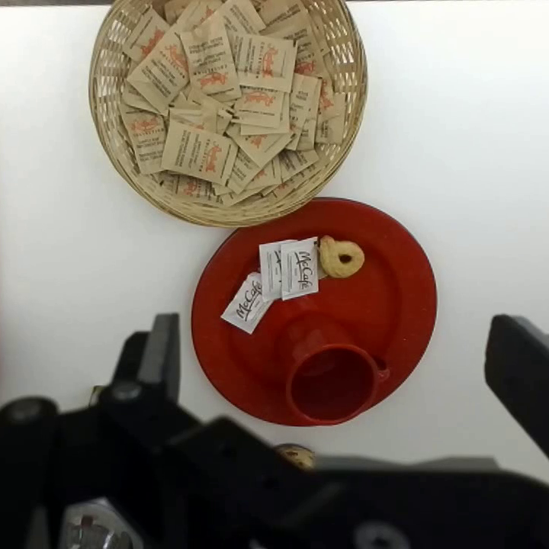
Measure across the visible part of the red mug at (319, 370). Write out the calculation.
Real size ≈ 12.0 cm
Edges: (279, 332), (362, 411)
Apparent size = √((362 - 279)² + (411 - 332)²) = 115 px
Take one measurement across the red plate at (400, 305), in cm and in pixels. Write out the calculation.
Real size ≈ 27.2 cm
Edges: (198, 359), (431, 268)
Apparent size = √((431 - 198)² + (359 - 268)²) = 250 px
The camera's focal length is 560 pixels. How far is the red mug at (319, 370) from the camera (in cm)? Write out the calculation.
Distance from the camera = focal length · real size / apparent size = 560 · 12.0 / 115 = 58.4 cm
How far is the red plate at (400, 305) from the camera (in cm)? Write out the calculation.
Distance from the camera = focal length · real size / apparent size = 560 · 27.2 / 250 = 60.9 cm
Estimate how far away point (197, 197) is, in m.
0.532
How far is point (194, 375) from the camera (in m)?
0.635
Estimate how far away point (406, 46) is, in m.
0.530
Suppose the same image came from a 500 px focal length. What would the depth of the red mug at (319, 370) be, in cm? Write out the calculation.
Distance from the camera = focal length · real size / apparent size = 500 · 12.0 / 115 = 52.2 cm
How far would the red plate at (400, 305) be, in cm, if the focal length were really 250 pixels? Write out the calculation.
Distance from the camera = focal length · real size / apparent size = 250 · 27.2 / 250 = 27.2 cm
